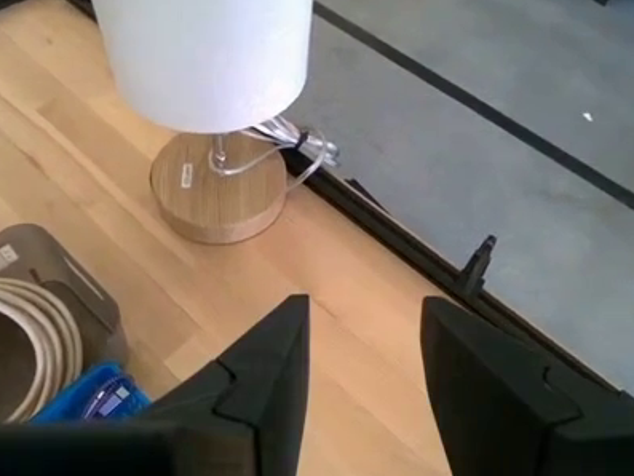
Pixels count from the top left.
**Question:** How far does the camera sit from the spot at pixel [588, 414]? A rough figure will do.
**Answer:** The spot at pixel [588, 414] sits about 6 centimetres away.

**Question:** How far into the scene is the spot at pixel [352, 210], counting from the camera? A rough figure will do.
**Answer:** That's 56 centimetres.

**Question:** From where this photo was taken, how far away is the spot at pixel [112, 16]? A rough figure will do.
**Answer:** I'd estimate 33 centimetres.

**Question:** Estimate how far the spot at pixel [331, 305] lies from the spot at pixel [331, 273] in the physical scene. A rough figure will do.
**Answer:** Close to 4 centimetres.

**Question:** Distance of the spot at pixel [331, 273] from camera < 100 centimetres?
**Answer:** yes

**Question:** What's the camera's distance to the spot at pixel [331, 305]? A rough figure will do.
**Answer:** Somewhere near 51 centimetres.

